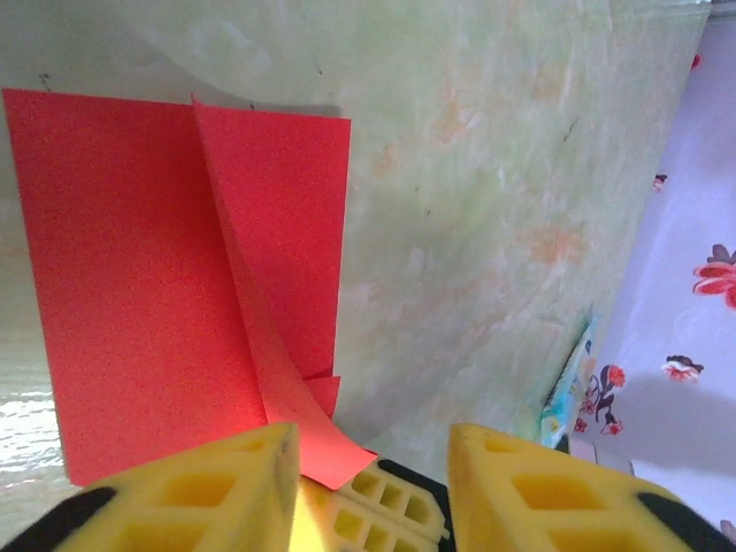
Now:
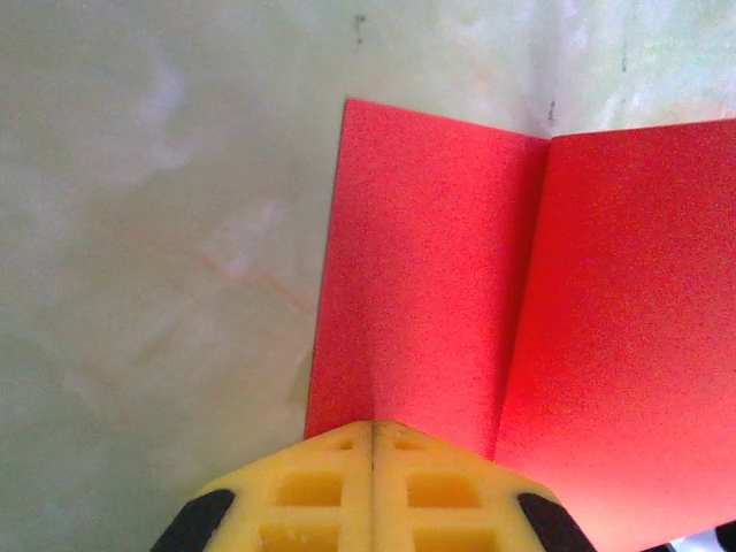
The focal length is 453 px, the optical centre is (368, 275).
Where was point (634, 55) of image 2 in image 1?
[327, 61]
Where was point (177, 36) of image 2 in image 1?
out of view
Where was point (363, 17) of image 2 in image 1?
[47, 76]
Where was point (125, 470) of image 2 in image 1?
out of view
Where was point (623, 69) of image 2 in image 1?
[320, 72]
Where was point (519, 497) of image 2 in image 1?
on the gripper
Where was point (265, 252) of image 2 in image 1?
[11, 234]
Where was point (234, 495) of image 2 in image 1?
on the gripper
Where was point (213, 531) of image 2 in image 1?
on the gripper
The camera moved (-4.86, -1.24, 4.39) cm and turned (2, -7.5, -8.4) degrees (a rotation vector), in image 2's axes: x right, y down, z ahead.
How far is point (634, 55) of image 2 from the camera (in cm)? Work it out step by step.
Same point in image 1: (327, 61)
Lens distortion: small
Without the rotation = (327, 61) rotated by (-2, 7.5, 8.4) degrees = (416, 80)
Shift in x = 416 − 634 = -218 px
Pixels from centre = 416 − 368 = 48 px
Depth = (focal length × move right − pixels from centre × move ahead) / shift = (453 × (-4.86) − 48 × 4.39) / (-218) = (-2201.58 − 210.72) / (-218) = -2412.3 / (-218) = 11.1 cm
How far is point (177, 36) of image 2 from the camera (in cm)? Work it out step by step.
Same point in image 1: out of view, so can't triangulate
Depth by eye ≈ 4.9 cm
